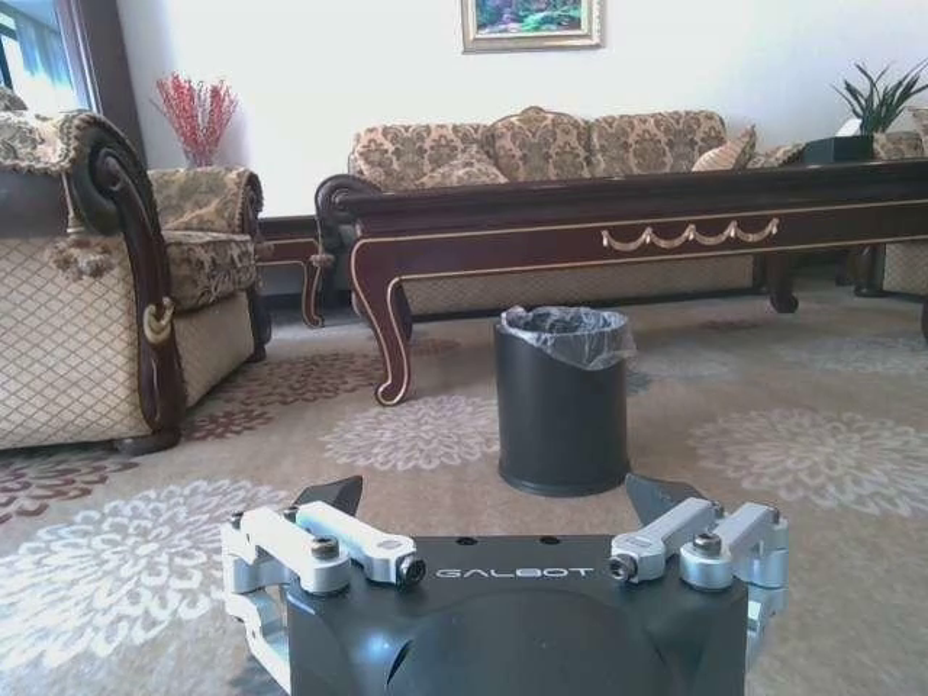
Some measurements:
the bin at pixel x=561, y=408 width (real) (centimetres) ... 20.3
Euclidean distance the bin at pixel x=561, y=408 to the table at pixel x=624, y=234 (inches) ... 27.2
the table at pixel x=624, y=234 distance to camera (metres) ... 1.394
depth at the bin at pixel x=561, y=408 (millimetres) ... 867
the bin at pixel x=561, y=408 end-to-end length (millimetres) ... 318
